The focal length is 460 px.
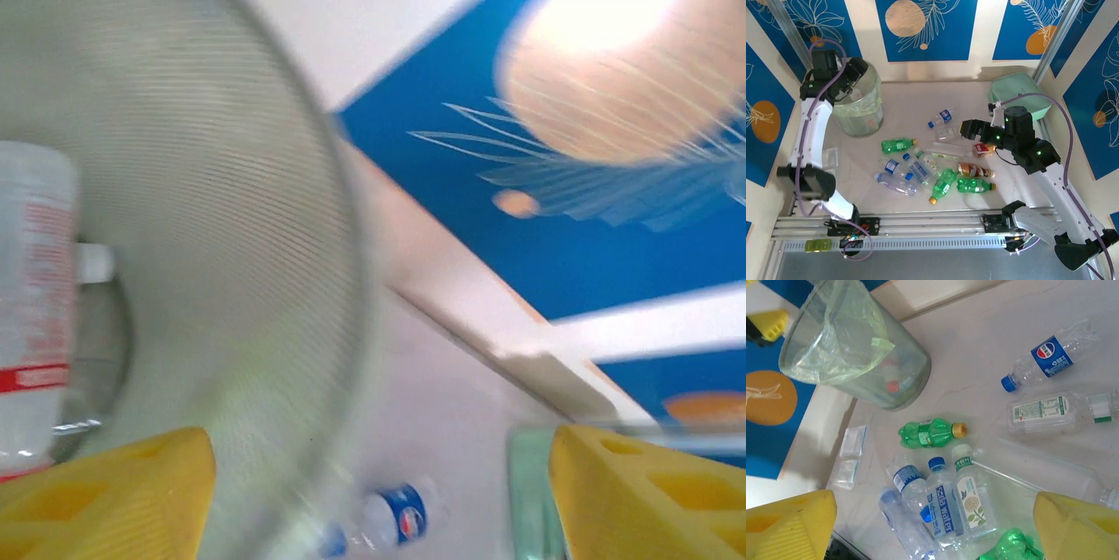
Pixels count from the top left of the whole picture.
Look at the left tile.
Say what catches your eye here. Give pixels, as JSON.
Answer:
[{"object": "red label", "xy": [34, 291]}]

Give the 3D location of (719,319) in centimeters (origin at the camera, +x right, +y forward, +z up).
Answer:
(41.5, 54.3, -4.9)

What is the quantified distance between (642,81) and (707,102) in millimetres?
50

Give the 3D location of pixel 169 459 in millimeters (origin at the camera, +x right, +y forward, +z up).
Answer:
(-35, 77, -31)

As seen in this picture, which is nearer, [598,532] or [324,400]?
[598,532]

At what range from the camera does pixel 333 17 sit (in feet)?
1.138

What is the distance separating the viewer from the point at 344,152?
0.668ft

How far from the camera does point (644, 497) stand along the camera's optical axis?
0.207 feet

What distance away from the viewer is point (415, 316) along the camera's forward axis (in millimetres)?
646

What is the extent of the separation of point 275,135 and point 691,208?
0.397 m

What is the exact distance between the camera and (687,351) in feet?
2.018

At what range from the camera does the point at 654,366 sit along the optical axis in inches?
26.31

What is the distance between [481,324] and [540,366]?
0.155 metres

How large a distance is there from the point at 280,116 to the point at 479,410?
0.589 metres

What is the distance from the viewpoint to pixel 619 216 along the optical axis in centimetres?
44.6

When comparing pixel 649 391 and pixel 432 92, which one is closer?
pixel 432 92

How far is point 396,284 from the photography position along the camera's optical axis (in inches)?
25.17

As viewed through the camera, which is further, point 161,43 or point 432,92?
point 432,92
